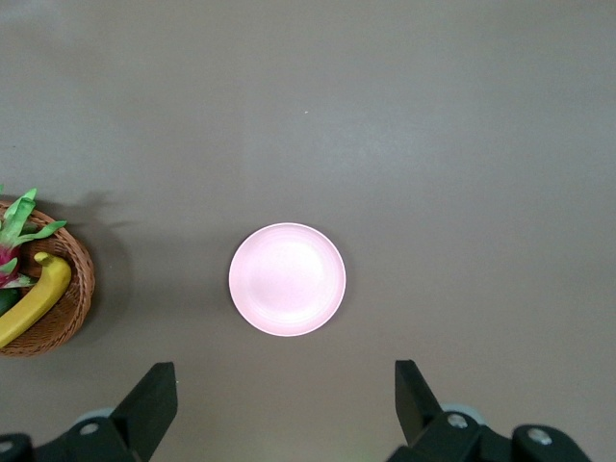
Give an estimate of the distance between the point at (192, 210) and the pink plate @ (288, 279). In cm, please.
It comes to 20.2 cm.

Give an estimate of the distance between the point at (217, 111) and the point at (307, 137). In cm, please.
It comes to 15.5 cm.

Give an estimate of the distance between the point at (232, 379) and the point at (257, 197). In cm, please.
It comes to 33.2 cm.

